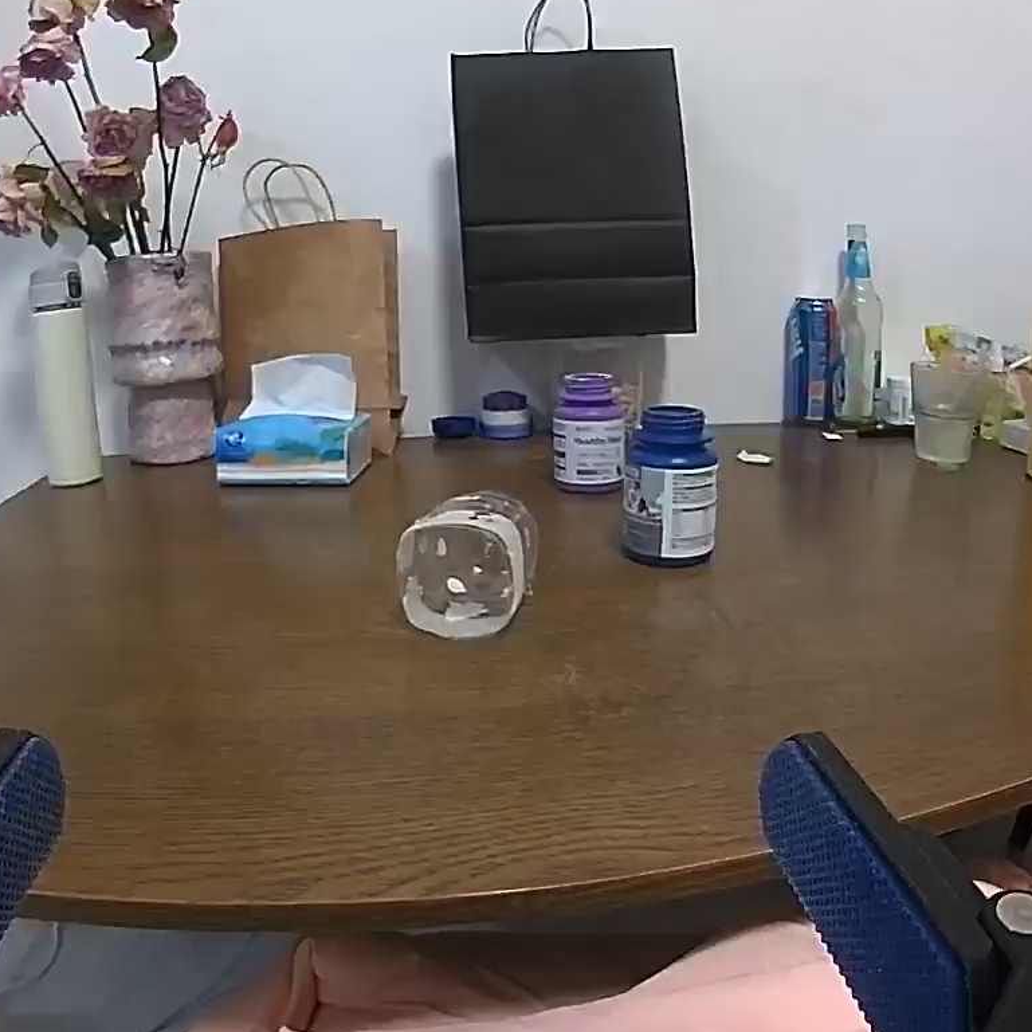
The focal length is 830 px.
Does the blue bottle located at x=671, y=469 have a width larger than 100mm? Write 1 for yes and 0 for no.

0

In the camera's frame, what displacement brings the blue bottle located at x=671, y=469 to where the purple bottle located at x=589, y=426 is? Give left/right, up/down and forward/back. (in mm)

11mm to the left, 43mm up and 190mm forward.

